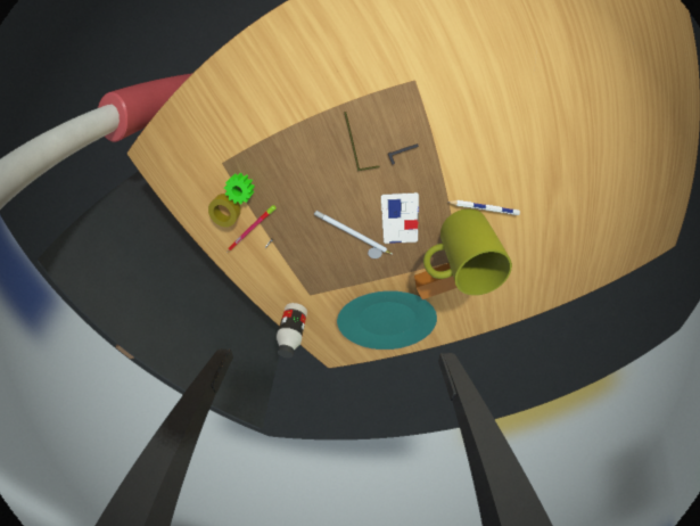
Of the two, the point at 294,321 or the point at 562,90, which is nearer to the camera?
the point at 562,90

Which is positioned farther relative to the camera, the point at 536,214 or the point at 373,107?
the point at 536,214

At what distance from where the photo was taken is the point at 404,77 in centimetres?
25.3

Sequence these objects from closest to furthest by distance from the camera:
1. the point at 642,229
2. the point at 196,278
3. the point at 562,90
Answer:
the point at 562,90, the point at 642,229, the point at 196,278

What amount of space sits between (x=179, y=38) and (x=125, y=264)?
0.868 meters

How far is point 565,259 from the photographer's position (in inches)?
16.01

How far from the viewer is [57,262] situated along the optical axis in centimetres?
29.0

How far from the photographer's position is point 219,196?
14.41 inches

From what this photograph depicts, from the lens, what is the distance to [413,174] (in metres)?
0.337

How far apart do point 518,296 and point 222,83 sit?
0.656m

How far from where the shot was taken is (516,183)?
12.82 inches

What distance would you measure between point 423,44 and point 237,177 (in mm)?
303

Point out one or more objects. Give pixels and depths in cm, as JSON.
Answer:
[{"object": "coin", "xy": [375, 253], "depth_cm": 43.1}, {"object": "hex key", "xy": [354, 147], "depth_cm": 31.7}, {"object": "pencil", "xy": [485, 207], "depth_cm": 35.0}, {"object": "mug", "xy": [467, 243], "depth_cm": 31.4}, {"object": "card", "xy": [400, 218], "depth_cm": 38.4}, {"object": "pen", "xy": [351, 231], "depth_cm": 40.0}]

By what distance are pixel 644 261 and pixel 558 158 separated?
515 mm

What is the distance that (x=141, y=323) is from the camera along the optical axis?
45.9 centimetres

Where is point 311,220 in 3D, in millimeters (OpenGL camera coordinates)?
(-60, 66, -398)

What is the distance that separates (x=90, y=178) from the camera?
3.130 ft

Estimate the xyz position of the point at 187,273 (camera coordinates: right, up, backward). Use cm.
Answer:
(-45.2, -3.1, -63.0)
